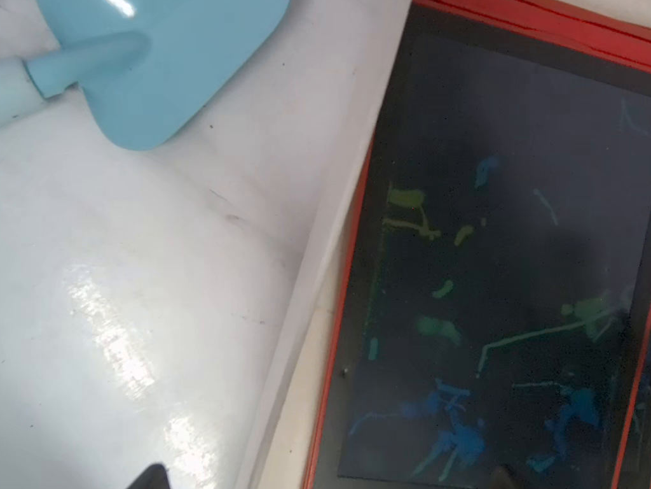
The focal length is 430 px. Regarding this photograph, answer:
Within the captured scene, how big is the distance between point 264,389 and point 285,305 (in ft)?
0.113

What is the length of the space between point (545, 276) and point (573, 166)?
0.151 ft

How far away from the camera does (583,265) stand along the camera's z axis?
7.25 inches

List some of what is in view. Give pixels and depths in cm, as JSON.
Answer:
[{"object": "light-blue trowel", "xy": [160, 21], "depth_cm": 15.9}]

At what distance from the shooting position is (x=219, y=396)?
18.1 cm

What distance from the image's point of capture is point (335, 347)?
173 millimetres

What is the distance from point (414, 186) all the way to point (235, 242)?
0.076m

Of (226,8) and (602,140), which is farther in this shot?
(602,140)

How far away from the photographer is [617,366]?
7.45 inches

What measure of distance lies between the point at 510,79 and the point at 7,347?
22.3cm

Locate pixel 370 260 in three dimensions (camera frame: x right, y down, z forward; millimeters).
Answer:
(18, 6, 173)

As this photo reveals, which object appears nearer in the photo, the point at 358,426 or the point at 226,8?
the point at 226,8

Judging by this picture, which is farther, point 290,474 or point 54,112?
point 290,474

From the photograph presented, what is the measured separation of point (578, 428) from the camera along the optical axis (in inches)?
7.43

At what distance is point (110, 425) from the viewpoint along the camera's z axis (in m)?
0.176

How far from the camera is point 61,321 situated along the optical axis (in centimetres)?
17.0

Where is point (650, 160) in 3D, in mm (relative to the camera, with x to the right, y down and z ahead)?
(143, -35, 184)

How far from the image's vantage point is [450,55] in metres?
0.171
